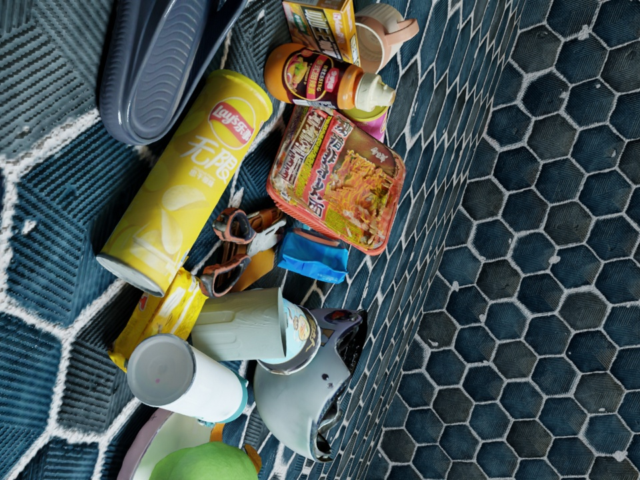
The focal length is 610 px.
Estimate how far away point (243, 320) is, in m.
0.70
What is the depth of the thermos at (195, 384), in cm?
65.3
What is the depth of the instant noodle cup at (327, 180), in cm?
80.8
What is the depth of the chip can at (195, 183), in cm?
56.7
